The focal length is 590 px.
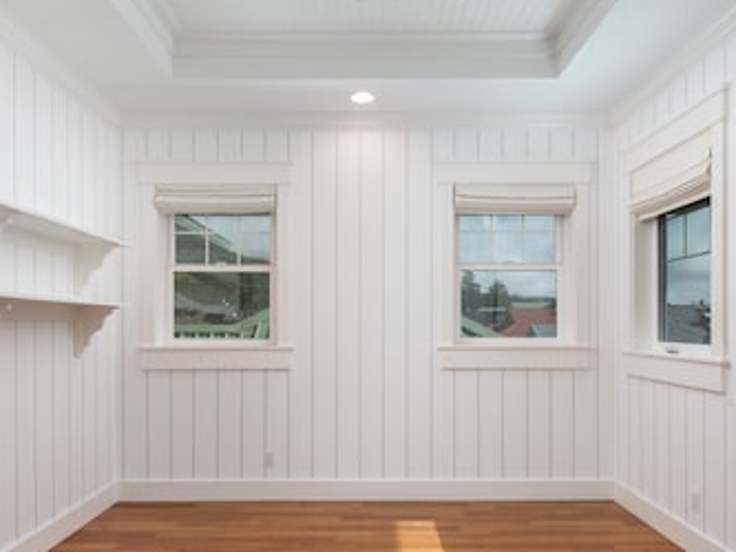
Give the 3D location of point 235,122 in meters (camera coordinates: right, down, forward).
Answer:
(-0.84, -0.96, 3.86)

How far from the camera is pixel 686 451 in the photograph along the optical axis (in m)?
2.87

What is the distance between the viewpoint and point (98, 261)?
322 cm

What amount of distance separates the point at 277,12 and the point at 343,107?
0.75 m

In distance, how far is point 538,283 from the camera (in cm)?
395

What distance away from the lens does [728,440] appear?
2.54 meters

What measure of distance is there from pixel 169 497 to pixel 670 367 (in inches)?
120

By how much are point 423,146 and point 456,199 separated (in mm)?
399

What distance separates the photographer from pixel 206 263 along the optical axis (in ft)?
12.9

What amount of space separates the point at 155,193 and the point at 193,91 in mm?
715

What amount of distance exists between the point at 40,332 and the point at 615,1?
301 cm

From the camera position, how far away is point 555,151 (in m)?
3.88

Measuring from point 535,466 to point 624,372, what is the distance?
2.66 feet

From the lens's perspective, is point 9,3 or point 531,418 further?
point 531,418

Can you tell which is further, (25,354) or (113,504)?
(113,504)

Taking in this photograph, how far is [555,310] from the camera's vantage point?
3929 mm

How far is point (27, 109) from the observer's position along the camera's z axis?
2828 mm

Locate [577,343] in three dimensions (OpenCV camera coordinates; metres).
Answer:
(1.36, 0.45, 3.79)

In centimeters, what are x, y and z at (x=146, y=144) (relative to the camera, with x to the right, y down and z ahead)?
(-141, -82, 386)

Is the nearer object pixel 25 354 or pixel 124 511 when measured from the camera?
pixel 25 354

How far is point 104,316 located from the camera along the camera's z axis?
330cm
